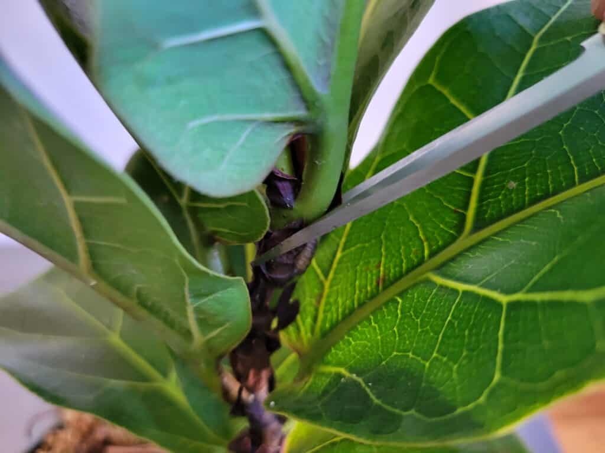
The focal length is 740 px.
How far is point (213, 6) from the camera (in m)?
0.16
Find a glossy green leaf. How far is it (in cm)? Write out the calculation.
Pixel: (200, 209)
Edges: (126, 171), (262, 236)
Span in the image = √((262 − 126)² + (236 − 171)²) = 151 px
Real span ≈ 5.1 cm
Distance = focal length × real span ÷ span in the image = 740 × 5.1 ÷ 151 = 25.0 cm
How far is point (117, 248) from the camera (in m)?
0.21
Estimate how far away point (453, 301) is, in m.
0.26
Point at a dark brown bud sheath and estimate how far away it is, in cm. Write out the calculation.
Pixel: (282, 189)
Edges: (273, 168), (290, 208)
Span in the image = √((290 − 273)² + (208 − 168)²) = 43 px
Real span ≈ 1.3 cm
Distance = focal length × real span ÷ span in the image = 740 × 1.3 ÷ 43 = 22.4 cm
